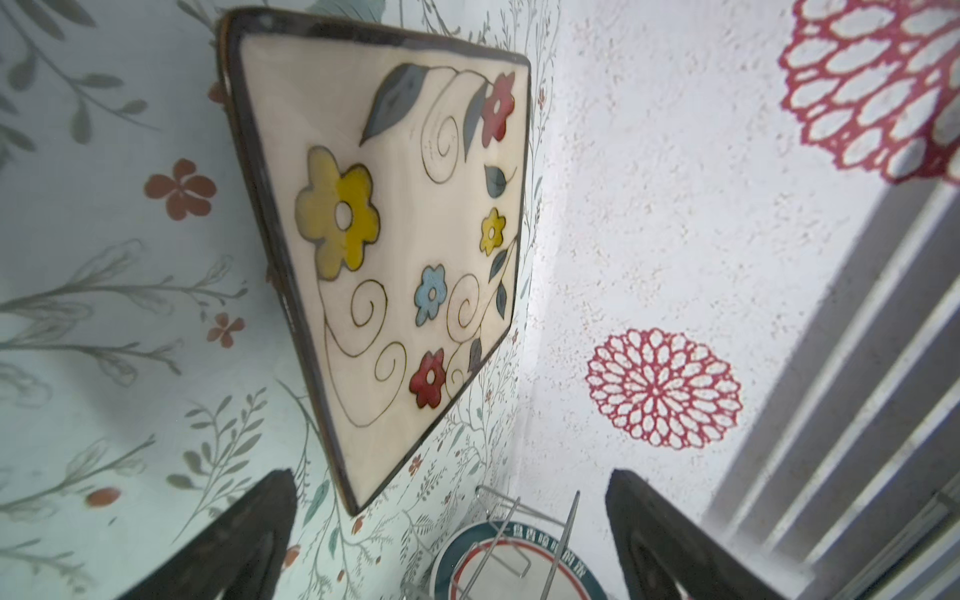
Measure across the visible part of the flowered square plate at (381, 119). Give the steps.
True span ≈ 19.8 cm
Edge pixels: (345, 504), (377, 26)
Span in pixels = √((377 - 345)² + (504 - 26)²) = 479 px
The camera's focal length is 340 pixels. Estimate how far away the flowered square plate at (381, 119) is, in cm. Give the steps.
Distance from the camera = focal length × true span / span in pixels = 340 × 19.8 / 479 = 14.1 cm
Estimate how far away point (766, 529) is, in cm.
42.0
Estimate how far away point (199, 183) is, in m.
0.104
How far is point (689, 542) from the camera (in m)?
0.065
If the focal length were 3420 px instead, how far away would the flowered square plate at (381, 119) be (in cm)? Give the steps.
Distance from the camera = focal length × true span / span in pixels = 3420 × 19.8 / 479 = 141.4 cm
